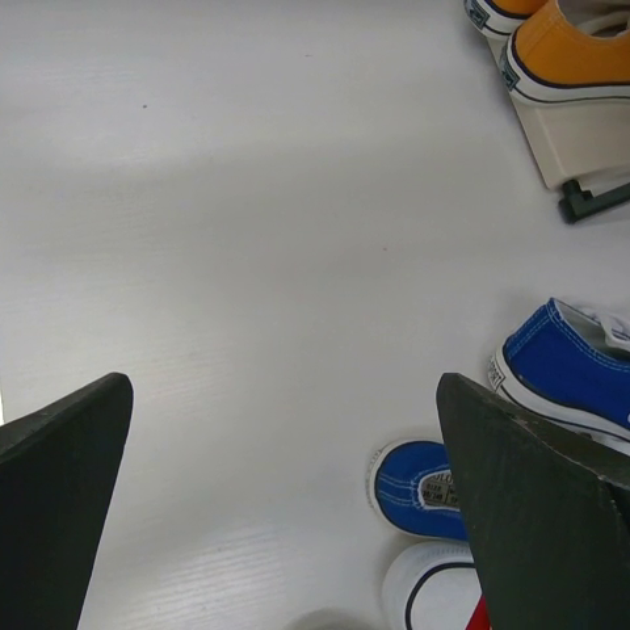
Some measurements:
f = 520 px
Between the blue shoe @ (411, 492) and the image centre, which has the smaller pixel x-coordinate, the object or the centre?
The centre.
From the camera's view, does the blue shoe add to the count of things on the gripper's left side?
No.
